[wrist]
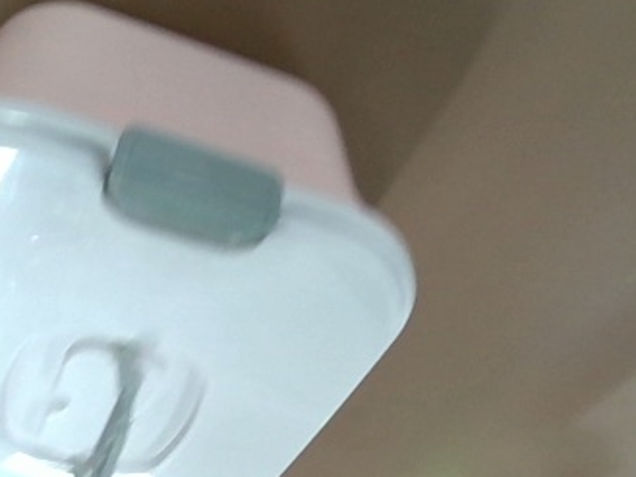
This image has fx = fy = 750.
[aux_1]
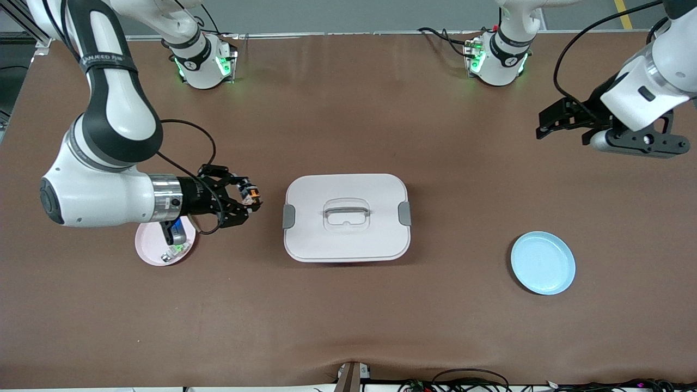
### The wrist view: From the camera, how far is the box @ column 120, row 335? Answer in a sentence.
Its depth is about 33.6 centimeters.

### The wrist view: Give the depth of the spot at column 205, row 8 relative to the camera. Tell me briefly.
39.6 centimeters from the camera.

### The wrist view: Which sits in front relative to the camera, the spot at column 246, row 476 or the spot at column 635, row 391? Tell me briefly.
The spot at column 246, row 476, it seems.

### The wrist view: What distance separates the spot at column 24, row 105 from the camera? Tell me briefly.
Around 26.6 centimeters.

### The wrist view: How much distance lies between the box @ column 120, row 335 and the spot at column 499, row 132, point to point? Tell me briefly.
Close to 26.0 centimeters.

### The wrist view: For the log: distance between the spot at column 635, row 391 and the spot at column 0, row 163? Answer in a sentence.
I'd say 58.9 centimeters.

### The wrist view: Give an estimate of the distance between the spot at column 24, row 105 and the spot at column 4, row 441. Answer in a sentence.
I get 21.2 centimeters.

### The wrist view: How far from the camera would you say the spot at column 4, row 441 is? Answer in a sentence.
The spot at column 4, row 441 sits about 39.1 centimeters away.

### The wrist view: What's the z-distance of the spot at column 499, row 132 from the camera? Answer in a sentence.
It's about 46.4 centimeters away.

